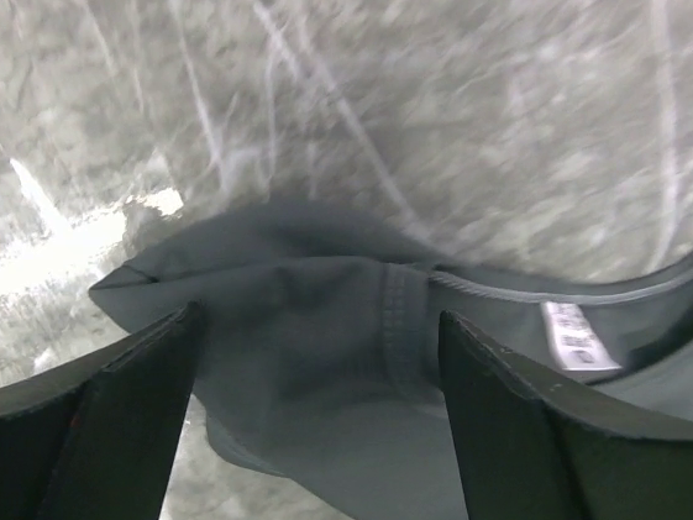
Find the distance between the spot at pixel <440, 12> and the camera. Give it in centimeters. Answer: 18.3 centimetres
Find the distance between the spot at pixel <50, 311> and the camera. Give it in centimeters. Answer: 16.6 centimetres
Find the distance between the spot at pixel <592, 247> and the camera. Give it in centimeters. Answer: 21.8 centimetres
Find the distance between the spot at pixel <314, 324> and the camera. Give it in centimeters. Answer: 16.7 centimetres
